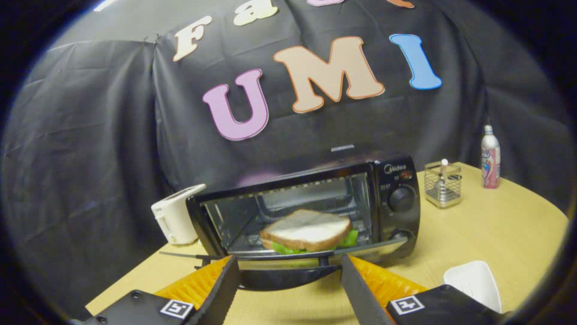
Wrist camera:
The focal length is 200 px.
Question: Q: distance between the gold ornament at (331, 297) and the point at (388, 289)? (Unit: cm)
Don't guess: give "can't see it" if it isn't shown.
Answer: can't see it

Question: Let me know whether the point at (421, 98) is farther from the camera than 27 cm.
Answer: Yes.

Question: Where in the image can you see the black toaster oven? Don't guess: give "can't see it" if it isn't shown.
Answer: (397, 182)

